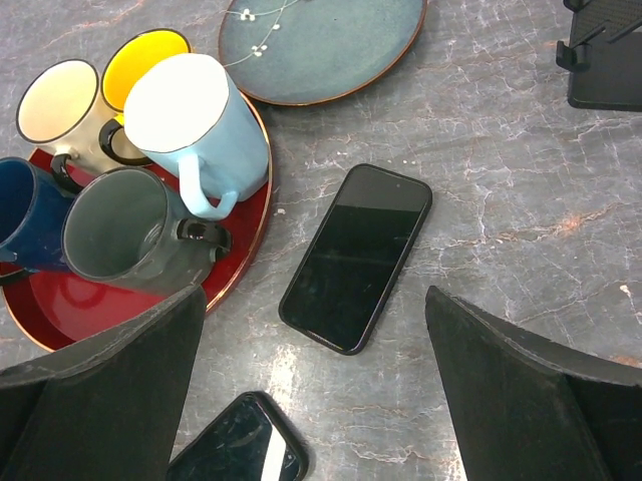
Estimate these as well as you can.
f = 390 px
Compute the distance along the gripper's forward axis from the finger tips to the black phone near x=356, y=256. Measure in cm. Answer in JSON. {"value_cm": 11.3}
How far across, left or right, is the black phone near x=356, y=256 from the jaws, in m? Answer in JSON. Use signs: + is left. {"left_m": -0.032}
